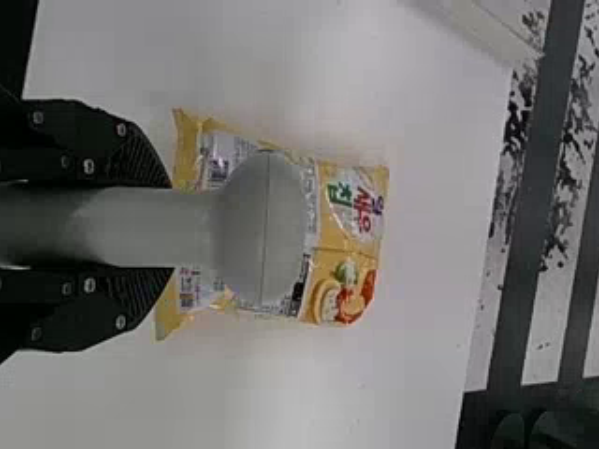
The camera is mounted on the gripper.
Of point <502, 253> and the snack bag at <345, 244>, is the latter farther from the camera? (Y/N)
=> N.
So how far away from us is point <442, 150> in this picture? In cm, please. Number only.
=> 54.6
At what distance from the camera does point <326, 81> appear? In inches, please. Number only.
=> 17.2
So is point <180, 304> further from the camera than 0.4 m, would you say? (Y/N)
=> N.
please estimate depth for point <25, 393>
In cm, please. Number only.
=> 31.0
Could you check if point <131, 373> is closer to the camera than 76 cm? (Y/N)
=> Y.
